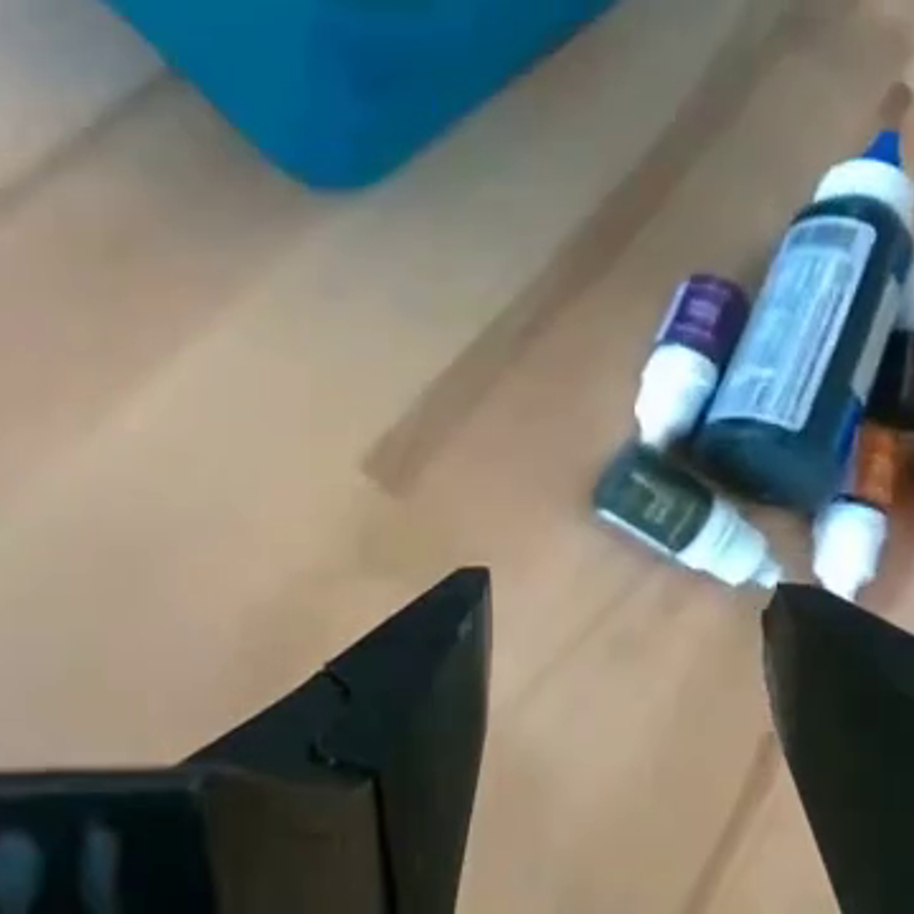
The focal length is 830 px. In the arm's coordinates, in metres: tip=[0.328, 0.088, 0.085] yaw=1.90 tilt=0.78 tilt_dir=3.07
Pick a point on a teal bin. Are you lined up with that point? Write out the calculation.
Teal bin: pixel (341, 77)
Going straight down, the gripper lands at: (479, 671)
Gap right in the picture ≈ -0.044 m
Gap up in the picture ≈ 0.102 m
Picture right, in the arm's axes = (cos(yaw), sin(yaw)) = (cos(1.90), sin(1.90)) = (-0.323, 0.946)
Picture up, in the arm's axes = (-sin(yaw), cos(yaw)) = (-0.946, -0.323)
Move = gap right × picture right + gap up × picture up = -0.044 × (-0.323, 0.946) + 0.102 × (-0.946, -0.323) = (-0.082, -0.075) m
Goal = tip + move = (0.328, 0.088) + (-0.082, -0.075) = (0.246, 0.013) m
Distance to move = √((-0.082)² + (-0.075)²) = 0.111 m
Lined up (within 0.02 m)? 0.111 ≥ 0.02, so no
